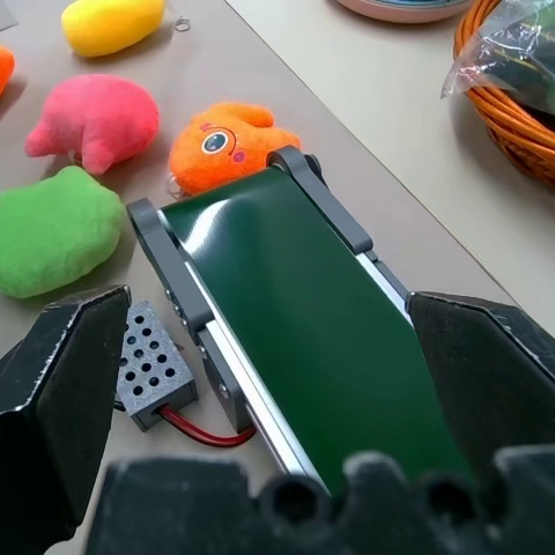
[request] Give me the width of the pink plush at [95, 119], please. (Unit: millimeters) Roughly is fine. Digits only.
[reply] 88
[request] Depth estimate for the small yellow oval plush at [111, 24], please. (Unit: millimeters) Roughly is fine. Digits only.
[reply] 427
